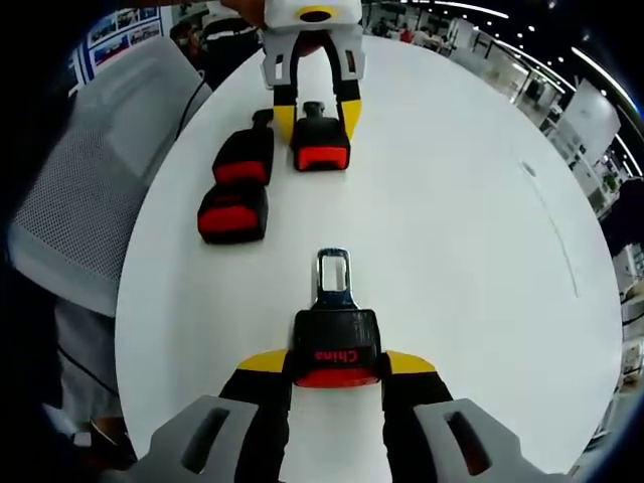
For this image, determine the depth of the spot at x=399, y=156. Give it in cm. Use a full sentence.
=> From the lens, the spot at x=399, y=156 is about 22.5 cm away.
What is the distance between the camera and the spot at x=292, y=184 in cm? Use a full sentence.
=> The estimated depth of the spot at x=292, y=184 from the camera is 19.3 cm.
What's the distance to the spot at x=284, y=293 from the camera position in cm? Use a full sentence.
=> The distance between the camera and the spot at x=284, y=293 comes out to 14.9 cm.
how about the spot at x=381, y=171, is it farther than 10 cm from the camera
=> yes
